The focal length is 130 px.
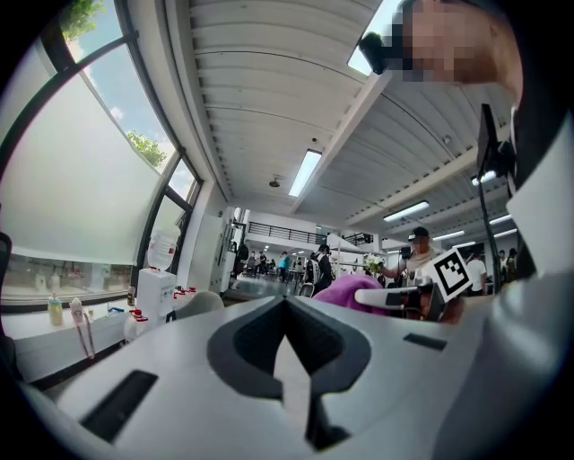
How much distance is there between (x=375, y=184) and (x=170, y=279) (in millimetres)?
3584

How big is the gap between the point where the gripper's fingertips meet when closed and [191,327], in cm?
8.0

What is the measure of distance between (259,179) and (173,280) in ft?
8.14

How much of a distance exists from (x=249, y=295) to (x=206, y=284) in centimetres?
158.4

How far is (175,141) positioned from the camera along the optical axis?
1.42 m

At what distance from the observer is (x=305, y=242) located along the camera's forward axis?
4663mm

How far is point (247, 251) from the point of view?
412.6cm

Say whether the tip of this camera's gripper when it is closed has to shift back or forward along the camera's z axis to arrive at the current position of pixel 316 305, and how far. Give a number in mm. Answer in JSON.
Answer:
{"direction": "back", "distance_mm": 21}

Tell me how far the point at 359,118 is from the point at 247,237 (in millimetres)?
4197

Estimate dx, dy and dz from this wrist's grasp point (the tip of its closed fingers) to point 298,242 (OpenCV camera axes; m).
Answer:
(0.433, 0.335, 4.515)

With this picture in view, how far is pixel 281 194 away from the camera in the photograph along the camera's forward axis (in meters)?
3.41

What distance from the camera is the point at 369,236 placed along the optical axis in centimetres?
445.0

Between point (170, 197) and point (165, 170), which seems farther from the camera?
point (170, 197)

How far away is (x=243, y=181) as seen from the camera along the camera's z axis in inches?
119.88

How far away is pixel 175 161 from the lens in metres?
1.53

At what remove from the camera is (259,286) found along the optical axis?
421.5 centimetres

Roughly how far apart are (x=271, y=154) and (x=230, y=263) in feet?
8.86

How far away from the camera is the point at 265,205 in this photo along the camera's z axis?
3919mm

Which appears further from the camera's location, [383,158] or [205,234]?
[205,234]

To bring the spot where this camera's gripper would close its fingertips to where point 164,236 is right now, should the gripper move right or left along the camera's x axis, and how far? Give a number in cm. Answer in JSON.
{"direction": "left", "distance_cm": 117.4}

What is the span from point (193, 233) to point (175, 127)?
1.77 metres

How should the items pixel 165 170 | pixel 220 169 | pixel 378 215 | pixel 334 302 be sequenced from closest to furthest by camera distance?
pixel 334 302 < pixel 165 170 < pixel 220 169 < pixel 378 215

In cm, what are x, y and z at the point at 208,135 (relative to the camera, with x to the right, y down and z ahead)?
(-116.5, -145.2, 164.5)

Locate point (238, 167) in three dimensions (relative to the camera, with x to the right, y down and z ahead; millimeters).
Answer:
(-962, -1292, 2538)

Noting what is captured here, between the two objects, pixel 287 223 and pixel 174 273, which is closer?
pixel 174 273

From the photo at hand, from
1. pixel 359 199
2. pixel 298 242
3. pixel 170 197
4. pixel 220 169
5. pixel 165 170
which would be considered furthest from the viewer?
pixel 298 242

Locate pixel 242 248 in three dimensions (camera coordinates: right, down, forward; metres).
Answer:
(-1.312, 0.540, 4.038)
